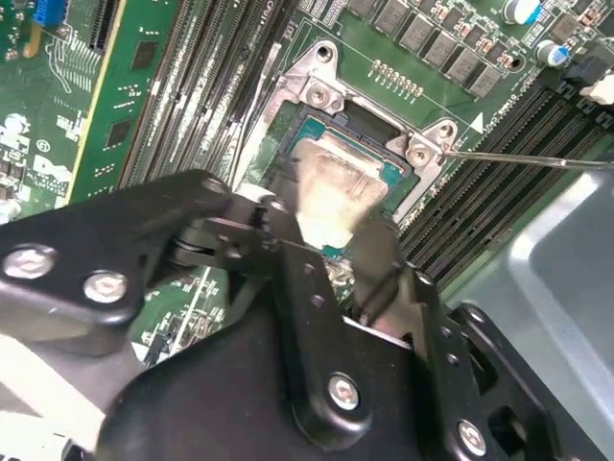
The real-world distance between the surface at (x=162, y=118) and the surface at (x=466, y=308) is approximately 12.7 cm.
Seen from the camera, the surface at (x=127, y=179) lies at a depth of 15.9 cm.
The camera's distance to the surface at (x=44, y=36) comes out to 13.3 cm.
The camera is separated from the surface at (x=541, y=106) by 14.2 cm.
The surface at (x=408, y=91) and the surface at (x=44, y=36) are 13.2 cm apart.
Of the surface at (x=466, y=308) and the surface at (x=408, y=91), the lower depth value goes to the surface at (x=466, y=308).
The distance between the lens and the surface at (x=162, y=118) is 14.6 cm.
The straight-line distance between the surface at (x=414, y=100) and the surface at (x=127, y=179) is 12.0 cm.
